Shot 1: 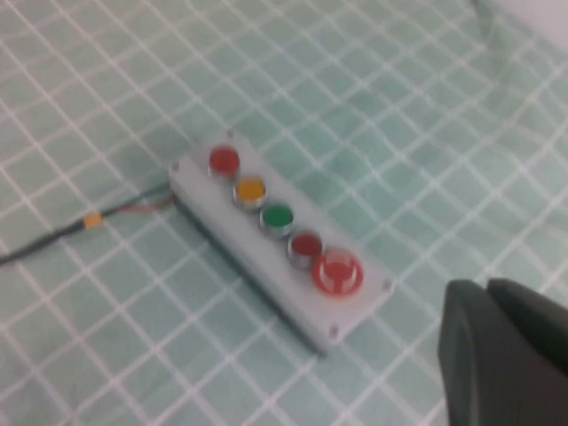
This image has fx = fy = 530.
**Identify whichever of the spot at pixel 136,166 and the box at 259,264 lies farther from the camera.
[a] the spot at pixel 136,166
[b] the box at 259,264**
[a]

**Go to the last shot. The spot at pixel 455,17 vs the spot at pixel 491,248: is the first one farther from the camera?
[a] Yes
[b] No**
[a]

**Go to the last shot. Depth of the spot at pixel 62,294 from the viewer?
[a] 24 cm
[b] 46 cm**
[b]

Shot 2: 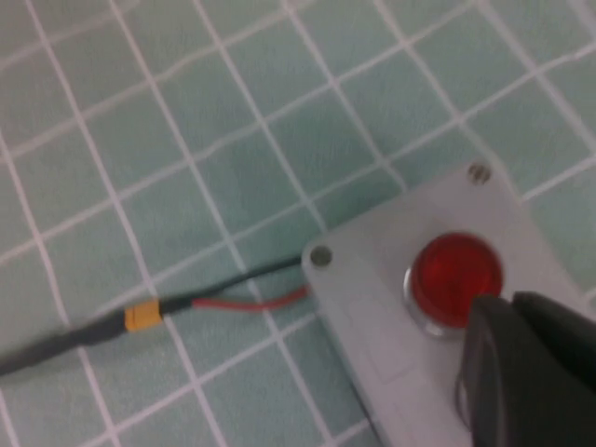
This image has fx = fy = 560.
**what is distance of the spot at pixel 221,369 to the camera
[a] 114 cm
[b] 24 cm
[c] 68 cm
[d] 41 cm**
[b]

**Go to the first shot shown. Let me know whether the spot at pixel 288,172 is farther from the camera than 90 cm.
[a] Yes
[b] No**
[b]

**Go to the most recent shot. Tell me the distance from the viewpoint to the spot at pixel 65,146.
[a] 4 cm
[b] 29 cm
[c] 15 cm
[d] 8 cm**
[b]

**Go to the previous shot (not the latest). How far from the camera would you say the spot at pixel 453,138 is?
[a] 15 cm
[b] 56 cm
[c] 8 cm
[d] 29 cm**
[b]

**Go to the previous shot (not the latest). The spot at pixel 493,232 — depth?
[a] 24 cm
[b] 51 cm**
[b]

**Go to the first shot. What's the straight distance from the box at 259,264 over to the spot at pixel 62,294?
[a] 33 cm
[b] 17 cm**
[b]

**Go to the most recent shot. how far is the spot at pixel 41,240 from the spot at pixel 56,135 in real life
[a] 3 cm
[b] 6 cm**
[b]

